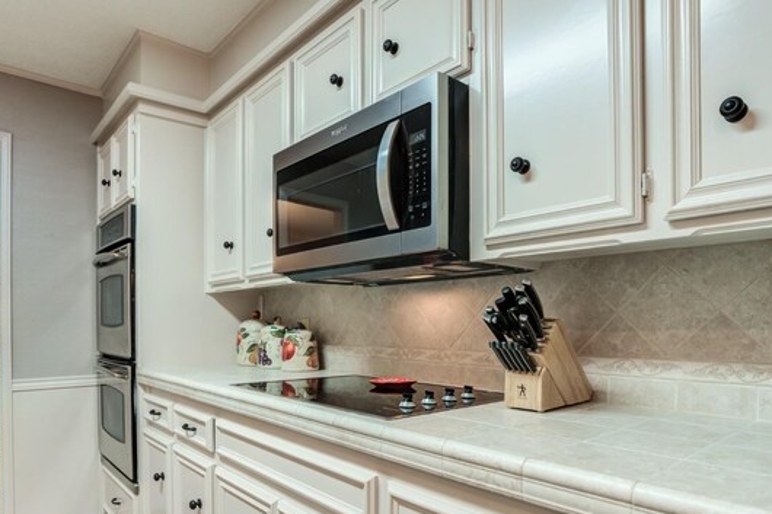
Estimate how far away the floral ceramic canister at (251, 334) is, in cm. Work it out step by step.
Opposite edges: (254, 310), (247, 366)
Real span ≈ 28.1 cm
Apparent span = √((254 − 247)² + (366 − 310)²) = 56 px
Focal length ≈ 510 px
Distance from the camera = focal length × real span / apparent span = 510 × 28.1 / 56 = 255.9 cm
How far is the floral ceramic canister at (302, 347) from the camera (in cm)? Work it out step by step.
Opposite edges: (300, 329), (300, 371)
Real span ≈ 18.6 cm
Apparent span = 371 − 329 = 42 px
Distance from the camera = focal length × real span / apparent span = 510 × 18.6 / 42 = 225.9 cm
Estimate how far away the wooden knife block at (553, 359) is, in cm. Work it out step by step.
Opposite edges: (550, 318), (550, 410)
Real span ≈ 22.0 cm
Apparent span = 410 − 318 = 92 px
Distance from the camera = focal length × real span / apparent span = 510 × 22.0 / 92 = 122.0 cm
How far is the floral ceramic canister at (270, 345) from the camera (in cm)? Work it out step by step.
Opposite edges: (274, 323), (268, 367)
Real span ≈ 20.9 cm
Apparent span = √((274 − 268)² + (367 − 323)²) = 44 px
Distance from the camera = focal length × real span / apparent span = 510 × 20.9 / 44 = 242.2 cm
